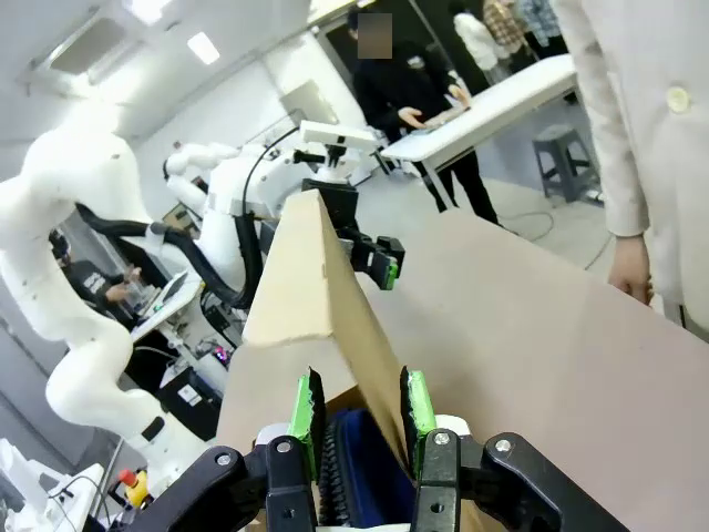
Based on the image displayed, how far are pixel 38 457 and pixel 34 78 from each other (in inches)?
114.55

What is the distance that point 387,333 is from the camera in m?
0.602

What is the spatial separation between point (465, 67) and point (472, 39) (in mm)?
1166

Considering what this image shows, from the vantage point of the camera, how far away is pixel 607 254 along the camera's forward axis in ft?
5.494

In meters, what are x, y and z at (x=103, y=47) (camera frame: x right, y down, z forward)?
(-1.689, -1.536, 2.040)

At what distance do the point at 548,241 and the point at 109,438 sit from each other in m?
3.711

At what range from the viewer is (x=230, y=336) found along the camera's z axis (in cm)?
216.5

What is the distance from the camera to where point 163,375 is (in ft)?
7.308

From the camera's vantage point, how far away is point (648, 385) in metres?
0.281

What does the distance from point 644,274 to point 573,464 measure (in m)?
0.323

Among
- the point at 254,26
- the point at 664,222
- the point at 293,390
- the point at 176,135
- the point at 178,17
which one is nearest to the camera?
the point at 664,222

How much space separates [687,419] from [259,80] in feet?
18.615

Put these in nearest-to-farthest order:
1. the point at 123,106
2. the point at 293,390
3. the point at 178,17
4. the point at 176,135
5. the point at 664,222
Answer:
the point at 664,222
the point at 293,390
the point at 178,17
the point at 123,106
the point at 176,135

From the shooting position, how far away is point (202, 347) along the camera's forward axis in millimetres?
2246

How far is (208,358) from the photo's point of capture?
222.8cm

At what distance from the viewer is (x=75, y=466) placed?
270.4 cm

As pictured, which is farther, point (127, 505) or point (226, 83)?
point (226, 83)

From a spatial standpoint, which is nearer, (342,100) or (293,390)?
(293,390)

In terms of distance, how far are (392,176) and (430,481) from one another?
4.831m

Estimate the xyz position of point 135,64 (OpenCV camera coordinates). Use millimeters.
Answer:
(-1792, -1724, 2665)

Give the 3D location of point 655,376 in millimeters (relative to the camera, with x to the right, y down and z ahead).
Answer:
(268, 90, 282)

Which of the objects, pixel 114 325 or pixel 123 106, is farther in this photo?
pixel 123 106

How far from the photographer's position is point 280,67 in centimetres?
494.9
